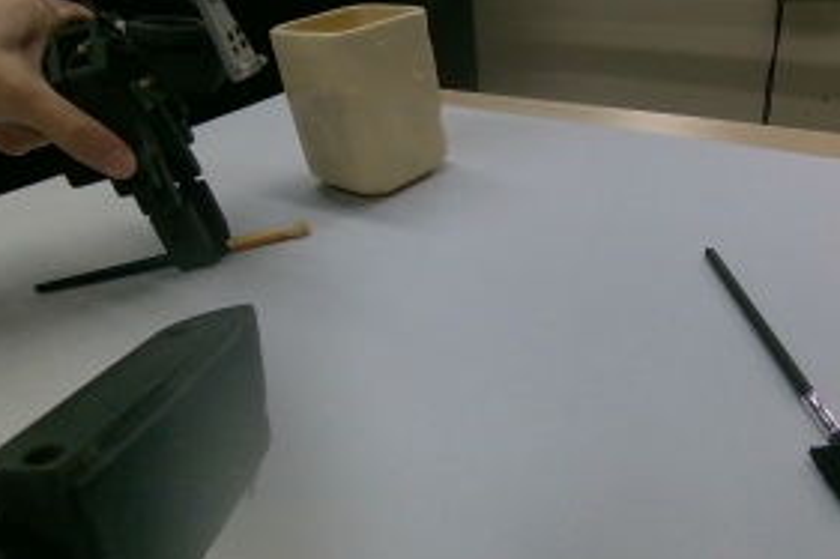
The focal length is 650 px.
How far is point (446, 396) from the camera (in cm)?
26.6
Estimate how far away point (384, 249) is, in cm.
38.0
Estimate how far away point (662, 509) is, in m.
0.208
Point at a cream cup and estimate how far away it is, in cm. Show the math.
Position in the image: (363, 97)
Edge pixels: (295, 119), (439, 80)
Size in the image = sqrt((439 - 295)^2 + (119 - 80)^2) = 149 px
Physical size ≈ 10.0 cm
Depth = focal length * physical size / size in the image = 650 * 10.0 / 149 = 43.6 cm
